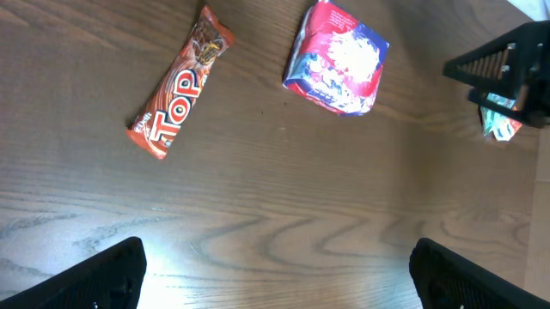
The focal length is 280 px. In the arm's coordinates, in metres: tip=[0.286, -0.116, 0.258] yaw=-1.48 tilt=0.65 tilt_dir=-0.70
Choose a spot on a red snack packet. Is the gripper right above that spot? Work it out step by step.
Red snack packet: pixel (153, 130)
Spot straight below the gripper: (168, 179)
Error right in the image ≈ -0.019 m
Error up in the image ≈ 0.056 m
Image right, in the arm's axes = (cos(yaw), sin(yaw)) = (cos(-1.48), sin(-1.48)) = (0.091, -0.996)
Image up, in the arm's axes = (-sin(yaw), cos(yaw)) = (0.996, 0.091)
Move = error right × image right + error up × image up = -0.019 × (0.091, -0.996) + 0.056 × (0.996, 0.091) = (0.054, 0.024) m
Goal = tip + move = (0.286, -0.116) + (0.054, 0.024) = (0.340, -0.092) m
Length of the move = √(0.054² + 0.024²) = 0.059 m
Lined up (within 0.02 m)? 0.059 ≥ 0.02, so no
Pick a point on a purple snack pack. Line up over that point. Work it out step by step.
Purple snack pack: pixel (335, 68)
Spot straight below the gripper: (168, 179)
Error right in the image ≈ 0.194 m
Error up in the image ≈ 0.144 m
Image right, in the arm's axes = (cos(yaw), sin(yaw)) = (cos(-1.48), sin(-1.48)) = (0.091, -0.996)
Image up, in the arm's axes = (-sin(yaw), cos(yaw)) = (0.996, 0.091)
Move = error right × image right + error up × image up = 0.194 × (0.091, -0.996) + 0.144 × (0.996, 0.091) = (0.161, -0.180) m
Goal = tip + move = (0.286, -0.116) + (0.161, -0.180) = (0.447, -0.296) m
Length of the move = √(0.161² + (-0.180)²) = 0.241 m
Lined up already (within 0.02 m)? 0.241 ≥ 0.02, so no
